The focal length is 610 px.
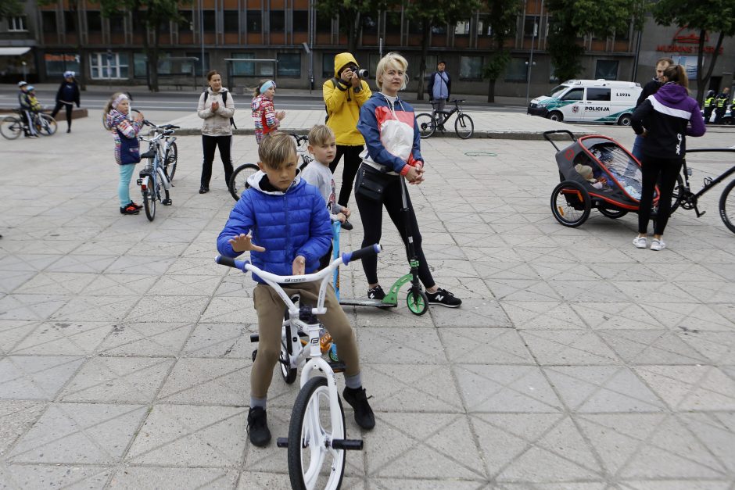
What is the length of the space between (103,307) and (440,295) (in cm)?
278

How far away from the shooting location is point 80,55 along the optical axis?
1661 inches

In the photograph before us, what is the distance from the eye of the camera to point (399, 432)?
3375 millimetres

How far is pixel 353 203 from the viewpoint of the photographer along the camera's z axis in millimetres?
9008

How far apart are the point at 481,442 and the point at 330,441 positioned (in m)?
0.91

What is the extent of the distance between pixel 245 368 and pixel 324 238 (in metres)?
1.26

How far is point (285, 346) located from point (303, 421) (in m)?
0.96

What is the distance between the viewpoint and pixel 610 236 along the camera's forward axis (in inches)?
292

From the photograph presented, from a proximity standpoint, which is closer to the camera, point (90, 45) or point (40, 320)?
point (40, 320)

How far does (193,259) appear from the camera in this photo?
248 inches

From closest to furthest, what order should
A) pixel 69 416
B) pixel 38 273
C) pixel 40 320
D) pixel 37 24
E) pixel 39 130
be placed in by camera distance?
pixel 69 416 < pixel 40 320 < pixel 38 273 < pixel 39 130 < pixel 37 24

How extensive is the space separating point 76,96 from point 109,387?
56.8 ft

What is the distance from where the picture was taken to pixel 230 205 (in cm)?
865

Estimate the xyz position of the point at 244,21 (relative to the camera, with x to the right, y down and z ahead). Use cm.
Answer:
(-1017, -1846, 5062)

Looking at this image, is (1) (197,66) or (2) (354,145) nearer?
(2) (354,145)

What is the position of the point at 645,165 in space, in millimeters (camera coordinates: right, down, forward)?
(3046, -874, 6719)

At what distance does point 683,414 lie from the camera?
141 inches

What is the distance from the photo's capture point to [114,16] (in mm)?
49781

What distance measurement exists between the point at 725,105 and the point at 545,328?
27656mm

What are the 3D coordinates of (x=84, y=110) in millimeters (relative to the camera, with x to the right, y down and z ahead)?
(-10119, -4815, 21953)

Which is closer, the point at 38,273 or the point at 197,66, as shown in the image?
the point at 38,273

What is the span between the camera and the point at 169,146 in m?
9.58

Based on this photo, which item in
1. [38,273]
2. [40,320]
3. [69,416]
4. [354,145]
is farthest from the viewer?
[354,145]
